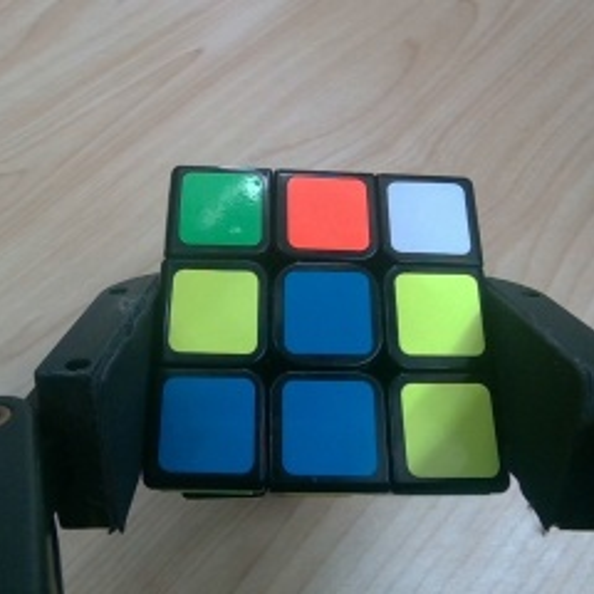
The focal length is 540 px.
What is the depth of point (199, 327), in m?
0.083
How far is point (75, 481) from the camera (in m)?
0.068
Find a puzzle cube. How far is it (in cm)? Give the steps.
Location: (325, 335)
Edges: (162, 330), (483, 330)
Apparent span = 483 - 162 = 321 px
True span ≈ 5.1 cm
Distance = focal length * true span / apparent span = 540 * 5.1 / 321 = 8.6 cm
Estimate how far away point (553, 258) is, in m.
0.200
